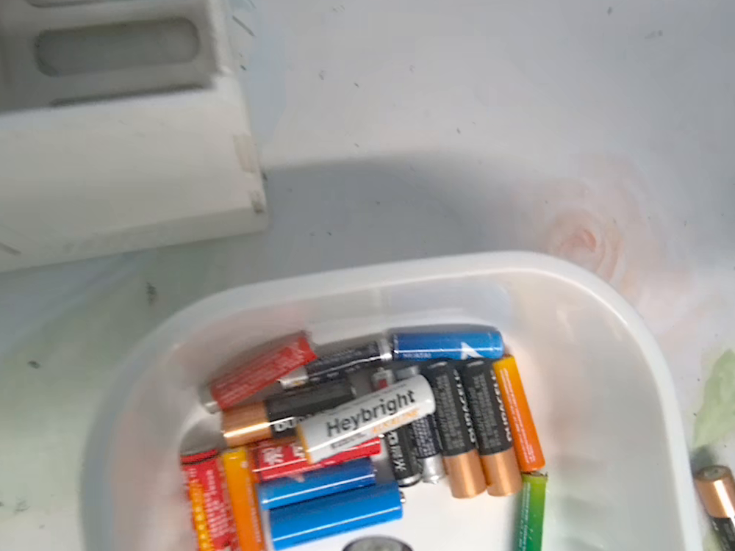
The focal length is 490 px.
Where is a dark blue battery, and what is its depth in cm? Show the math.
Pixel: (447, 344)
Endpoints: (392, 346), (503, 343)
Span in pixels = √((503 − 392)² + (346 − 343)²) = 111 px
Actual span ≈ 4.3 cm
Distance from the camera = focal length × actual span / span in pixels = 490 × 4.3 / 111 = 19.0 cm
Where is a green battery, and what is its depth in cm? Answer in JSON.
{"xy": [536, 482], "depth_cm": 19.1}
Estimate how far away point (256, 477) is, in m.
0.175
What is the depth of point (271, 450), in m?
0.174
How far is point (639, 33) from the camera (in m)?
0.212
